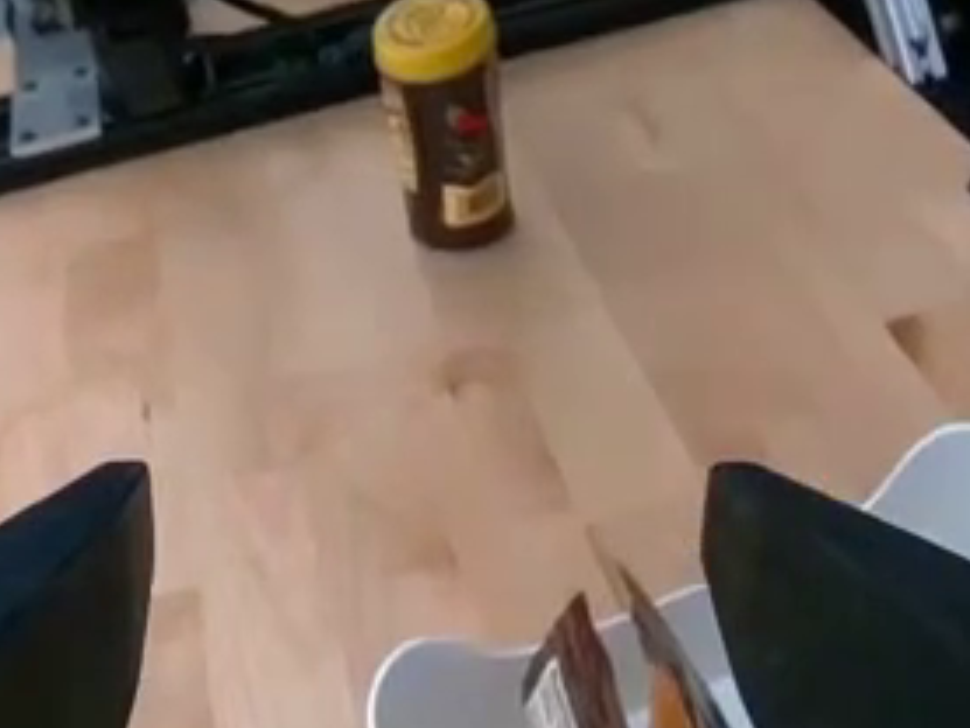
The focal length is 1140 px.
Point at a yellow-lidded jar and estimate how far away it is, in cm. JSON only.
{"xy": [439, 26], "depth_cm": 45.3}
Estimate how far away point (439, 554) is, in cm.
40.5
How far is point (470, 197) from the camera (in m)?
0.494
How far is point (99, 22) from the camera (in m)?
0.580
